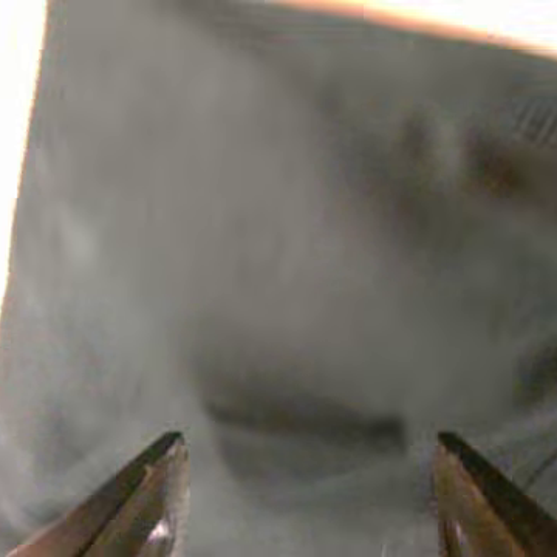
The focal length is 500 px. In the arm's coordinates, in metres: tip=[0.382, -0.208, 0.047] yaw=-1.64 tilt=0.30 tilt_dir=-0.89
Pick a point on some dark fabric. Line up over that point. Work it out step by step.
Dark fabric: pixel (381, 234)
Spot straight below the gripper: (268, 343)
Gap right in the picture ~ 0.035 m
Gap up in the picture ~ 0.031 m
Picture right, in the arm's axes = (cos(yaw), sin(yaw)) = (cos(-1.64), sin(-1.64)) = (-0.069, -0.998)
Picture up, in the arm's axes = (-sin(yaw), cos(yaw)) = (0.998, -0.069)
Move = gap right * picture right + gap up * picture up = 0.035 * (-0.069, -0.998) + 0.031 * (0.998, -0.069) = (0.029, -0.037) m
Target = tip + move = (0.382, -0.208) + (0.029, -0.037) = (0.411, -0.245) m
Distance to move = sqrt(0.029**2 + (-0.037)**2) = 0.047 m
Already lined up (within 0.02 m)? 0.047 >= 0.02, so no
